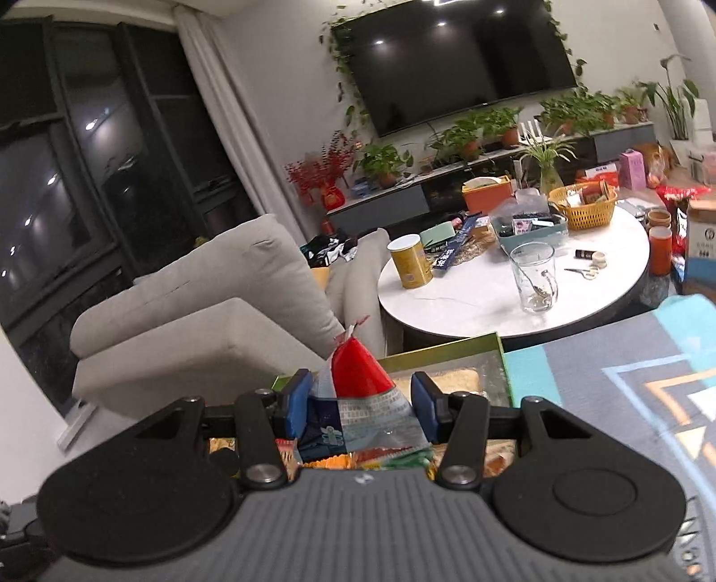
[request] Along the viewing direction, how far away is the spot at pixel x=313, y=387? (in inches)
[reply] 5.0
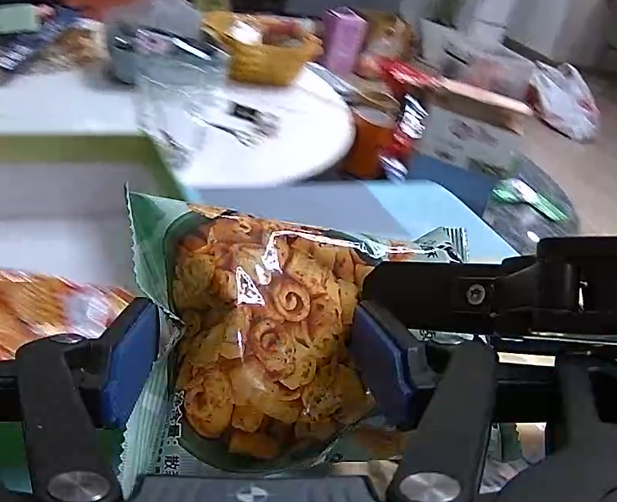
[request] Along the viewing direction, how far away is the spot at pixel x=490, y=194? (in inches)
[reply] 33.0
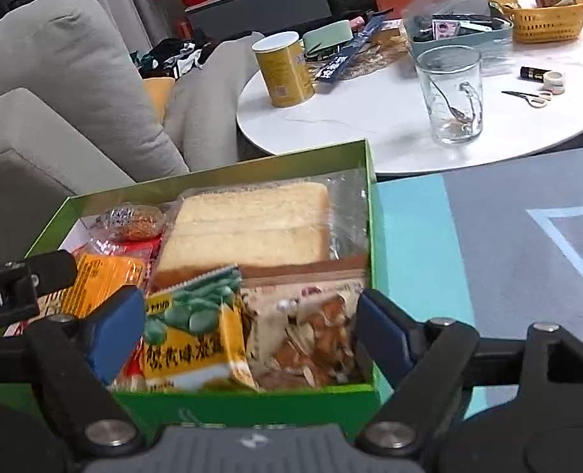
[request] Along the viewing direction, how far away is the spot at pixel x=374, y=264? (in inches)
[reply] 9.5
